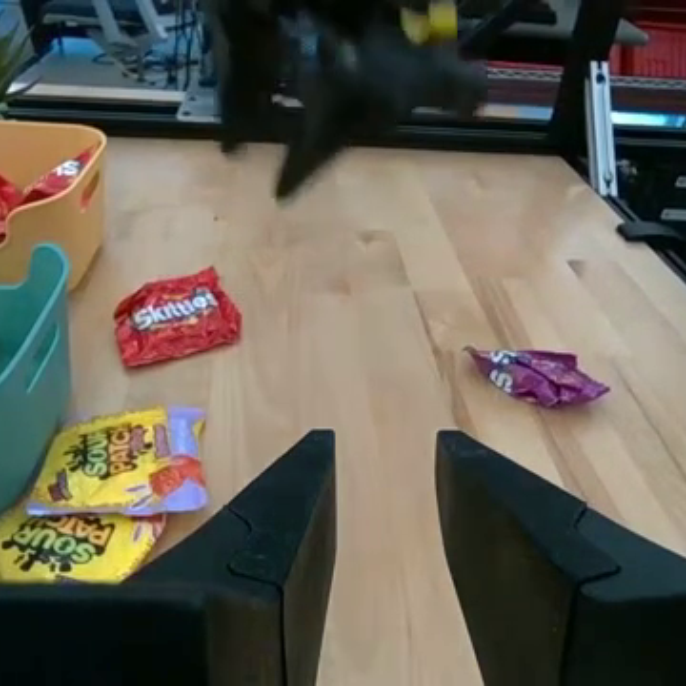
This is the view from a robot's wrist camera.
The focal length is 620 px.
### How much do I need to move up or down, in my own frame, to center the gripper on the yellow candy packet at (88,549)? Report lengths in mm.
112 mm down

### How far to the side of the end effector does the purple crinkly candy packet at (536,374) lie? Report lengths in mm.
107 mm to the right

### Relative to my fingertips, how far to the side is the yellow candy packet at (88,549)? Report lengths in mm.
116 mm to the left

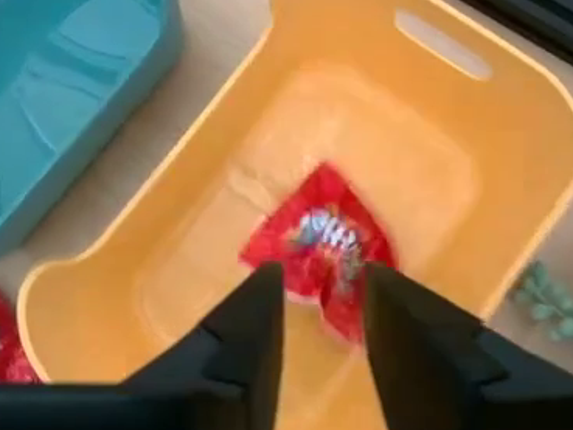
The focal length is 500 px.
### How far to the side of the end effector does the orange bin at (452,138) lie? Report lengths in mm.
80 mm to the right

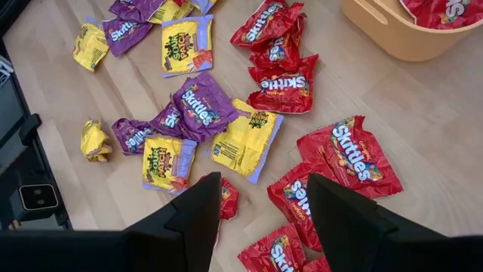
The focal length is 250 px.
### How far to the side of the end effector does the crinkly red candy packet at (287,191) lie? Report lengths in mm.
37 mm to the right

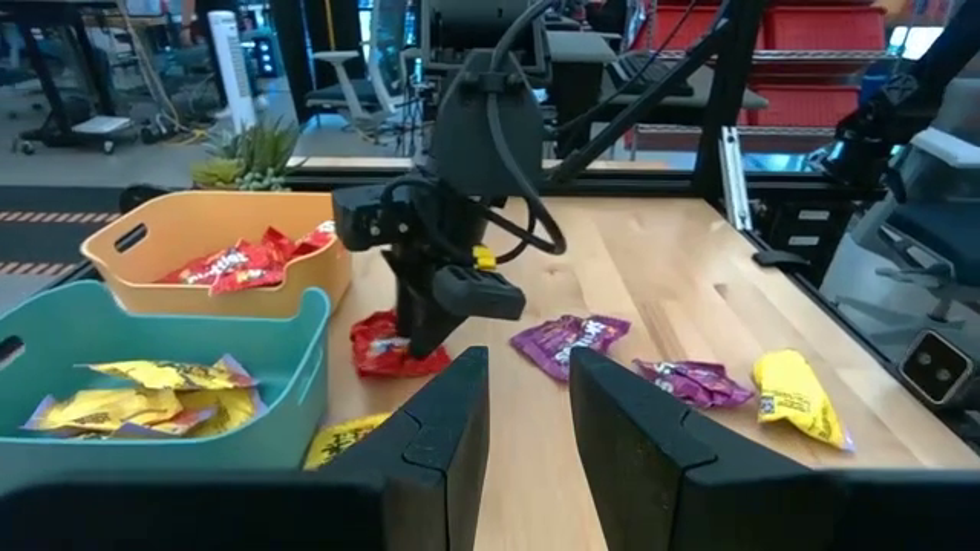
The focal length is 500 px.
### How far to the side of the end effector does the yellow candy packet at (793,400) lie? Report lengths in mm.
197 mm to the right

